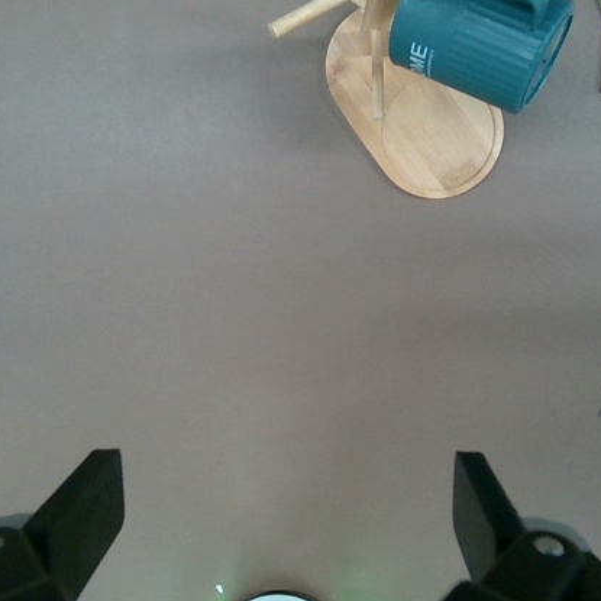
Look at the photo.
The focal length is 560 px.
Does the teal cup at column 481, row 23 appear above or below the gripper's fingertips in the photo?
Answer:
above
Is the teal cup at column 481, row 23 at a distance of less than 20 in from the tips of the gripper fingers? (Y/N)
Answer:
Y
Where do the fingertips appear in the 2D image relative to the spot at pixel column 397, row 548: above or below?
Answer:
above
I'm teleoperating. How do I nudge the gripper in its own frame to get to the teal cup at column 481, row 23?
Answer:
4.2 in right, 7.8 in up, 7.6 in forward
